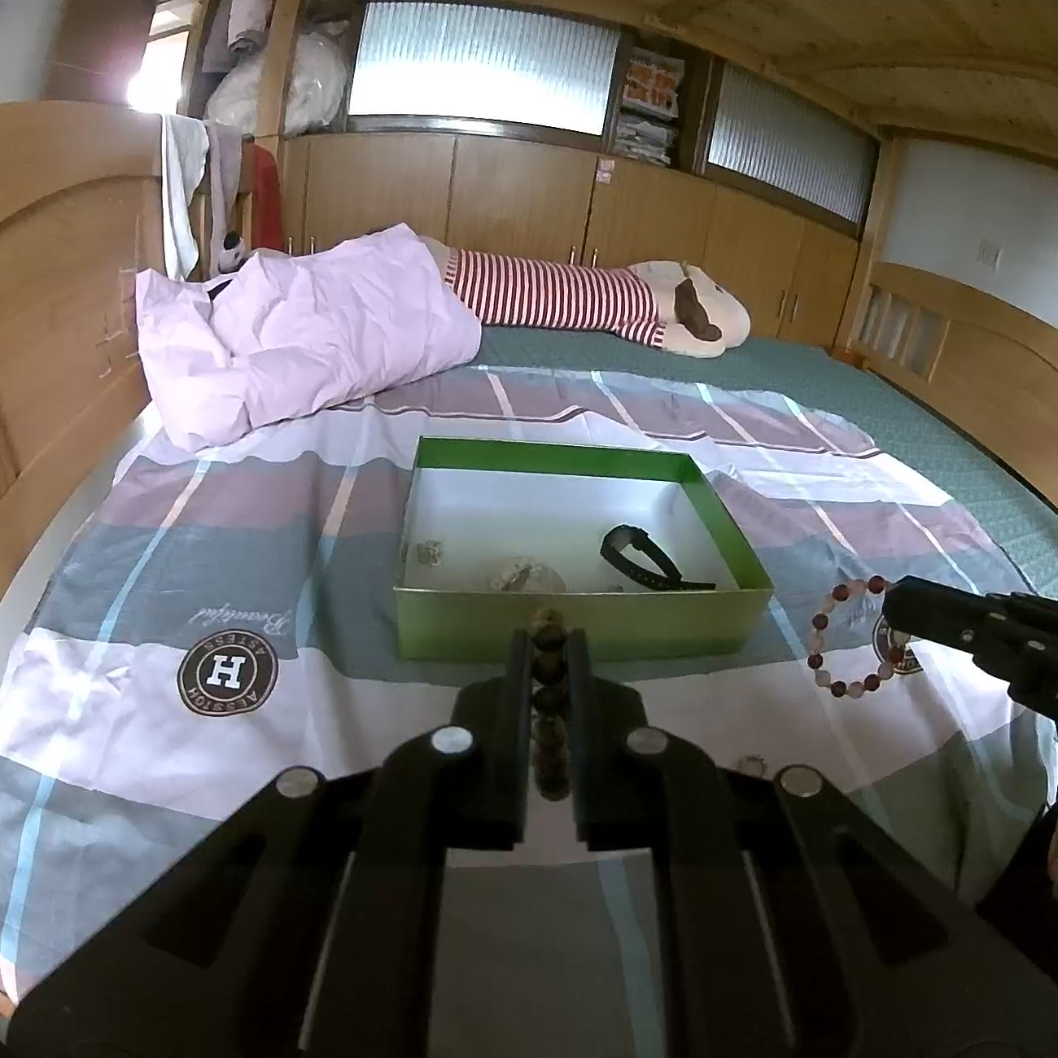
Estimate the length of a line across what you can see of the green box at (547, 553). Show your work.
Real size ~ 30.7 cm
Opposite edges: (401, 547), (758, 562)
Size in pixels = sqrt((758 - 401)**2 + (562 - 547)**2) = 357 px
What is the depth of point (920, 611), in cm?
14.8
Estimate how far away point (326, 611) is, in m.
0.354
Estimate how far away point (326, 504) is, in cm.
46.3
